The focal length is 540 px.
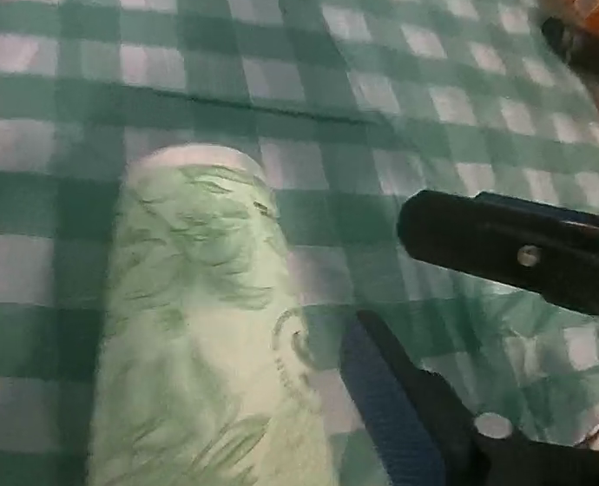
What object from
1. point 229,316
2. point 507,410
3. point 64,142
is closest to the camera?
point 229,316

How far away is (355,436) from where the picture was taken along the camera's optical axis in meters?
0.238

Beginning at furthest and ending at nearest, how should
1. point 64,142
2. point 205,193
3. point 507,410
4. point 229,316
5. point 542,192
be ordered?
1. point 542,192
2. point 507,410
3. point 64,142
4. point 205,193
5. point 229,316

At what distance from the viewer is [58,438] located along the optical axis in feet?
0.601

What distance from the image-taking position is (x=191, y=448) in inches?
5.15

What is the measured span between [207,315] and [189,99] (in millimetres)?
152

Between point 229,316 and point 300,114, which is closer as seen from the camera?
point 229,316

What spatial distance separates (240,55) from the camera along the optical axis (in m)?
0.293

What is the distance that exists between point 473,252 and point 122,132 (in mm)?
178

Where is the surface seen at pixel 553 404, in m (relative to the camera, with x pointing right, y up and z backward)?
(0.163, -0.102, -0.297)

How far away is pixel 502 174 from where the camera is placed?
0.351m

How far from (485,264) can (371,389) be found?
0.162 ft

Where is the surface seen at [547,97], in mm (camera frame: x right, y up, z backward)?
(224, 114, -421)

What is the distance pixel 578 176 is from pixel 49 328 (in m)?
0.395

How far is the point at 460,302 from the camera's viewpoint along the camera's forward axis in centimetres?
29.2

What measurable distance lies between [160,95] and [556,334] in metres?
0.285

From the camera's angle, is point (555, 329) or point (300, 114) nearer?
point (300, 114)

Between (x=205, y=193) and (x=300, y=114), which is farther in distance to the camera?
(x=300, y=114)

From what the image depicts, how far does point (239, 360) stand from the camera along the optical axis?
0.146 metres

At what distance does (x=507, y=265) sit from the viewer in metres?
0.130

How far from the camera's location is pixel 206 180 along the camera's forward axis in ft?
0.587

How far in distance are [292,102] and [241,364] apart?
186mm

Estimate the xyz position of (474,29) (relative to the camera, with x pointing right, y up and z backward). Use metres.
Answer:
(0.158, 0.171, -0.415)
